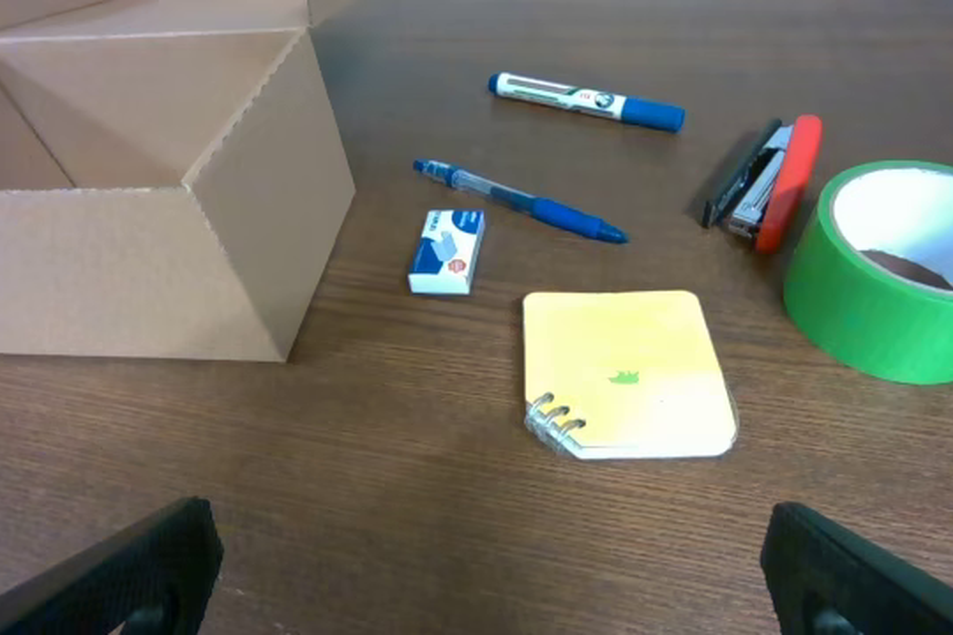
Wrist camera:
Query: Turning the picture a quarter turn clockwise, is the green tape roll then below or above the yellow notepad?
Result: below
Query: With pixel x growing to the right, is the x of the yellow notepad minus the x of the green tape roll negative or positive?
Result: negative
